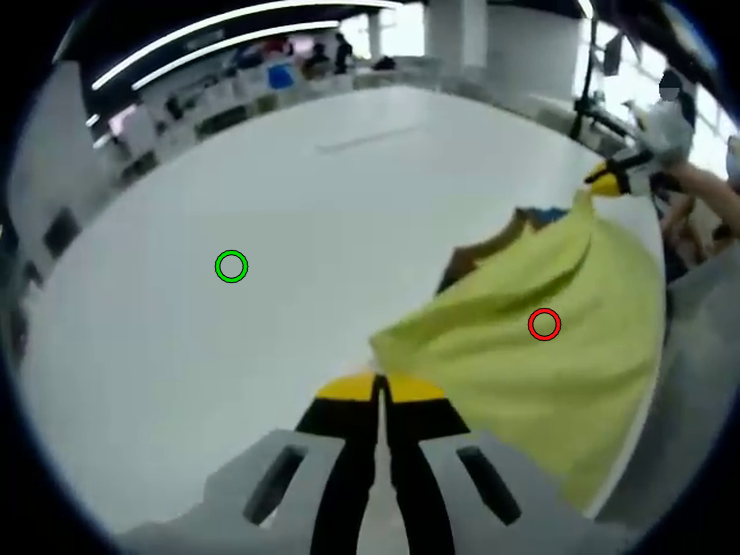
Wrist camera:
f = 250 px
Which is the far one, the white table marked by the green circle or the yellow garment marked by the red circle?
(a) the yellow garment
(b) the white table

(b) the white table

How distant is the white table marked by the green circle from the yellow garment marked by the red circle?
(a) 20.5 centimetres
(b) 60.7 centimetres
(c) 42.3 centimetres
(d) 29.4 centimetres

(d) 29.4 centimetres

